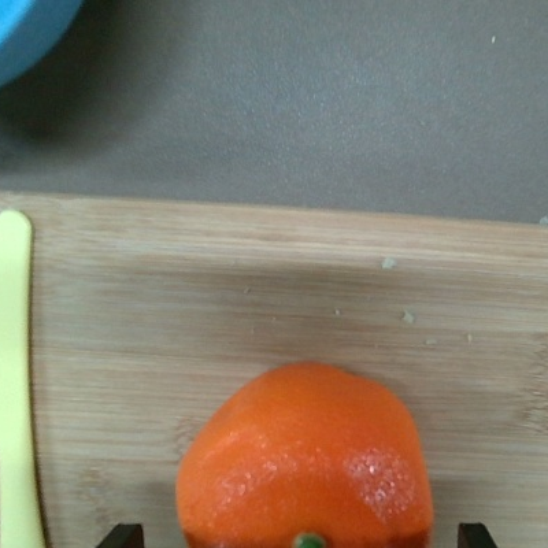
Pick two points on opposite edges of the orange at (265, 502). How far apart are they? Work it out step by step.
Real span ~ 6.7 cm
Edge pixels: (179, 522), (425, 466)
Apparent span = sqrt((425 - 179)**2 + (522 - 466)**2) = 252 px
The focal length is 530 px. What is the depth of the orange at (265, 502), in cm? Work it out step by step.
Depth = focal length * real span / apparent span = 530 * 6.7 / 252 = 14.1 cm
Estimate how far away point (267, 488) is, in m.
0.130
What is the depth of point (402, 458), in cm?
13.9
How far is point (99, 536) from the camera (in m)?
0.193
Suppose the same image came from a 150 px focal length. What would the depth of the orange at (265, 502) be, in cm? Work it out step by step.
Depth = focal length * real span / apparent span = 150 * 6.7 / 252 = 4.0 cm
